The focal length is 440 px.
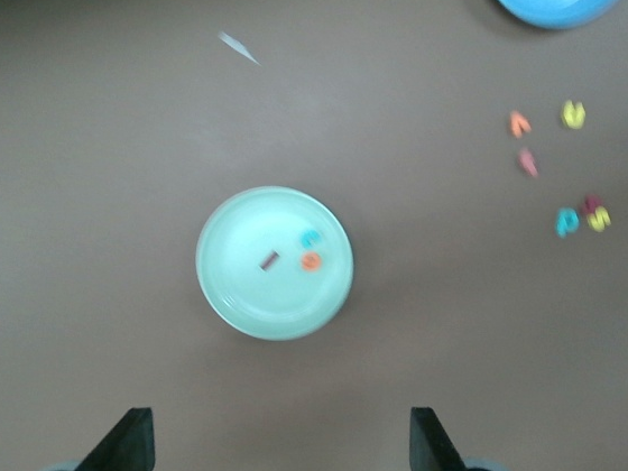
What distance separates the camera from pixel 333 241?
563mm

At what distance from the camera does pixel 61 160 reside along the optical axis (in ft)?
1.81

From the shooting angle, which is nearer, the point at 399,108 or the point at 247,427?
the point at 399,108

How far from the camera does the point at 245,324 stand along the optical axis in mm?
567

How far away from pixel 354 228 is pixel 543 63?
31.8 centimetres

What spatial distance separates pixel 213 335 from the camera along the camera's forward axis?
1.930 feet

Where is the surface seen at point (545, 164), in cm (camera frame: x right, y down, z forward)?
(30.6, -9.4, 57.7)

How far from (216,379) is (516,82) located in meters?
0.56

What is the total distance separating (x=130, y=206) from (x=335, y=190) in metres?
0.27

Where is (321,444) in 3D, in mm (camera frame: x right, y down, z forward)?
(10, 303, 615)

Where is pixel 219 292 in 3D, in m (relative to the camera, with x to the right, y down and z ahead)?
(-0.124, 0.074, 0.563)

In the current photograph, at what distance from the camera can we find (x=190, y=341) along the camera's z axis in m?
0.59

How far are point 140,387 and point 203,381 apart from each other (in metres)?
0.09

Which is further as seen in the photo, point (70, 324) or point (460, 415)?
point (460, 415)

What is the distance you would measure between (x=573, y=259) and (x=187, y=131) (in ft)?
1.78

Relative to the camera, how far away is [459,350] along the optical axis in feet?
1.99

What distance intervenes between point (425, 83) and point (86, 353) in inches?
22.68

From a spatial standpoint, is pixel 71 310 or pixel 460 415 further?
pixel 460 415

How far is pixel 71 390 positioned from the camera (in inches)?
23.23

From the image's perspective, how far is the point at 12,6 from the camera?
52.7 cm

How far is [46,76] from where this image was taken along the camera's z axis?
538 mm
